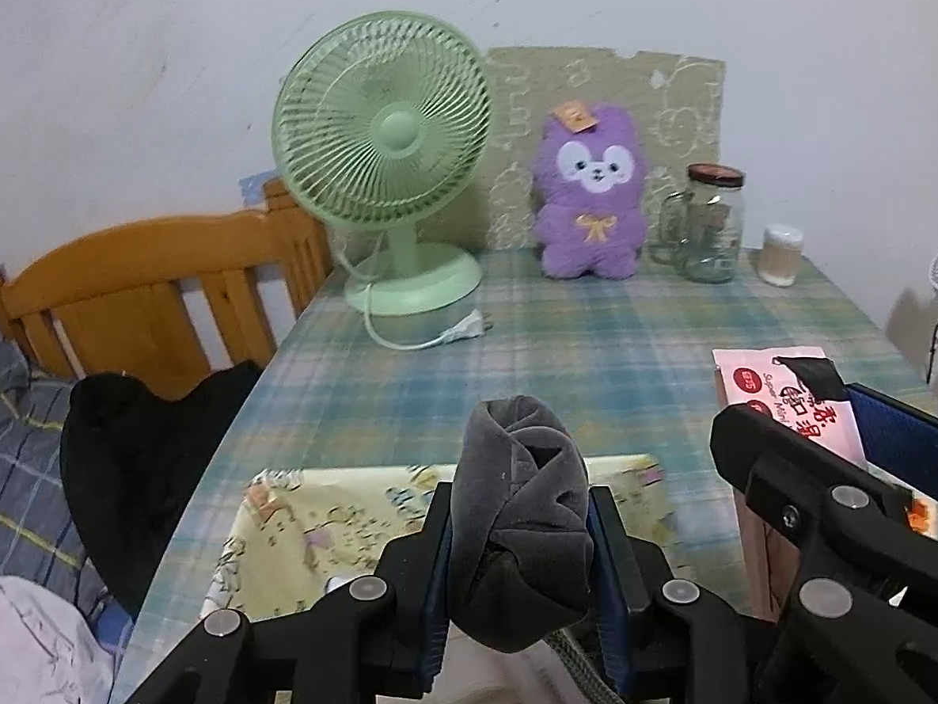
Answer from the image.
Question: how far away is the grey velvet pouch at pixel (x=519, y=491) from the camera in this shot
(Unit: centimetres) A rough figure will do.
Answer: about 10 cm

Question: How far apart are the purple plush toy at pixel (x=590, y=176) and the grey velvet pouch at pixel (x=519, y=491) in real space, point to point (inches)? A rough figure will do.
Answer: about 20 in

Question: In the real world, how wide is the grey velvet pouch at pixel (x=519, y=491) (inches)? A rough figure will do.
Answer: about 1 in

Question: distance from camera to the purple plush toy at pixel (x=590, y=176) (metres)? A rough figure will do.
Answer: about 0.53 m

